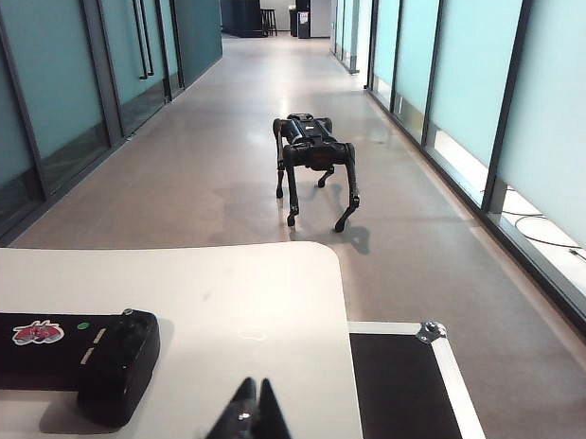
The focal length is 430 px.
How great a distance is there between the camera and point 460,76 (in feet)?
7.862

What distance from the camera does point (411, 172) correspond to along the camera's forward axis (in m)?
2.755

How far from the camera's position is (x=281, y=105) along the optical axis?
4.349 metres

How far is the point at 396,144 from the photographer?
3.277m

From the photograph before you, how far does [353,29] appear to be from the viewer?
17.396 feet

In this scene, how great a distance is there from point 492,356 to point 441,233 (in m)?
0.794

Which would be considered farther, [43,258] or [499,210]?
[499,210]

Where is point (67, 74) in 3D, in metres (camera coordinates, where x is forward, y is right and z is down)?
(2.500, -1.299, -0.838)

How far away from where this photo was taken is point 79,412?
0.360 metres

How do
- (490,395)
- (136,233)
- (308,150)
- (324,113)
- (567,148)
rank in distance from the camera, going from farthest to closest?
(324,113), (136,233), (308,150), (567,148), (490,395)

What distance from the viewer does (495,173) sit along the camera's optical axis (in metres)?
2.030

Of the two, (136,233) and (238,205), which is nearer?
(136,233)

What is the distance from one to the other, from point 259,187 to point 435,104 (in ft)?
4.211

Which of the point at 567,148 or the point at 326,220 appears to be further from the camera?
the point at 326,220

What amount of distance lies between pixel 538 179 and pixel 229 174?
1.712 meters

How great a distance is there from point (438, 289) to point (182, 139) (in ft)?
7.862

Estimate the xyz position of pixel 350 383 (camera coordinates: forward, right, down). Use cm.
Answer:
(38.4, 5.1, 14.6)

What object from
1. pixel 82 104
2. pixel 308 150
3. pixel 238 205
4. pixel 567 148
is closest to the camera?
pixel 567 148

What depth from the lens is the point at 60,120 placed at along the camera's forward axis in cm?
242.4

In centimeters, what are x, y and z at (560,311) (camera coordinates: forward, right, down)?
(153.5, 95.4, 32.9)

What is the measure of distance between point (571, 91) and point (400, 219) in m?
0.928

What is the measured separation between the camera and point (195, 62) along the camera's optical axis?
5248 millimetres

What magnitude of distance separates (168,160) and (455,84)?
1.885 metres
